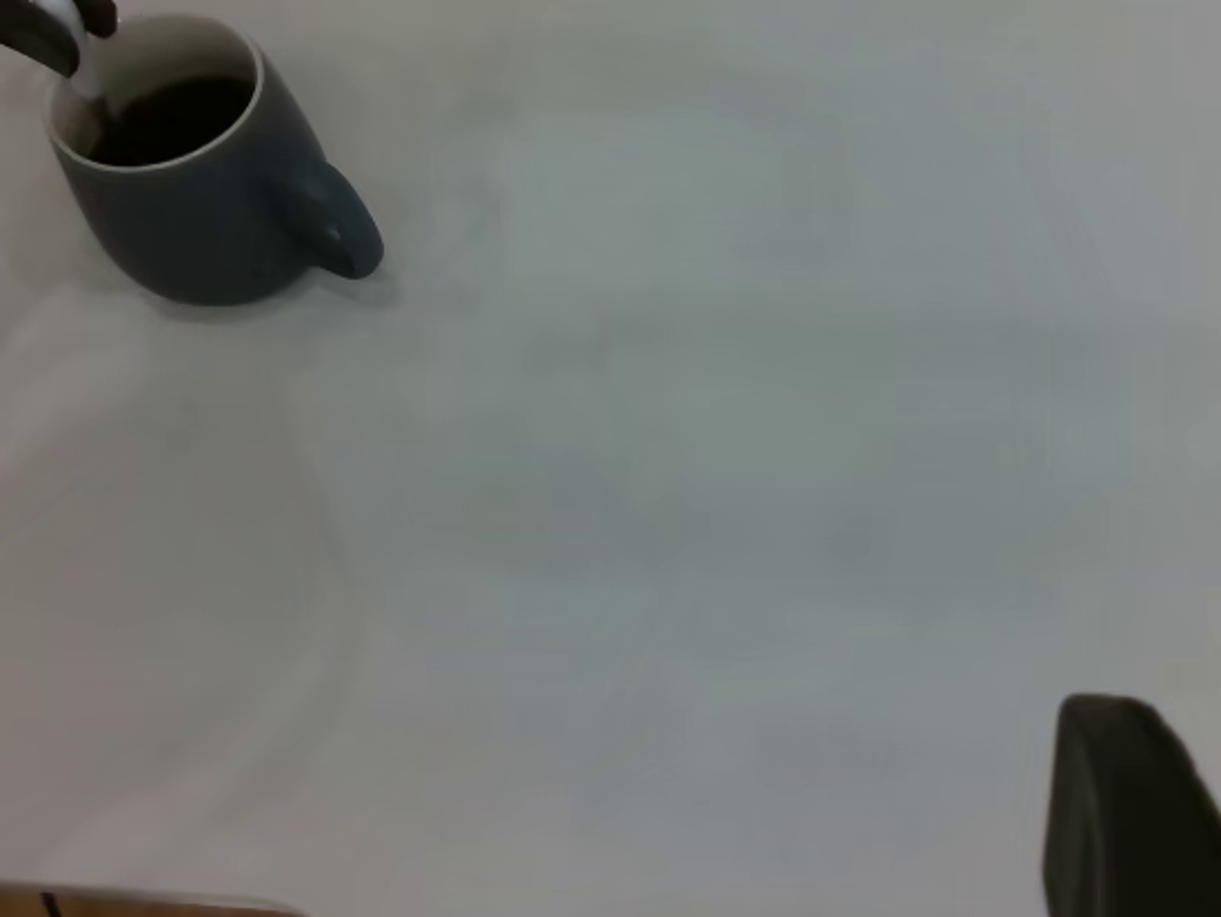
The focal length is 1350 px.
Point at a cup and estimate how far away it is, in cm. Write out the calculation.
Position in the image: (214, 225)
Edge pixels: (101, 244), (301, 111)
Size in pixels = √((301 - 101)² + (244 - 111)²) = 240 px
Actual size ≈ 10.8 cm
Depth = focal length · actual size / size in pixels = 1350 · 10.8 / 240 = 60.8 cm
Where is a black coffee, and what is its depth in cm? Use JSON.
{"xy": [174, 121], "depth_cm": 60.0}
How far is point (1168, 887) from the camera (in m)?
0.092
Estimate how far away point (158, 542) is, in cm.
57.4
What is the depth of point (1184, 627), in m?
0.564
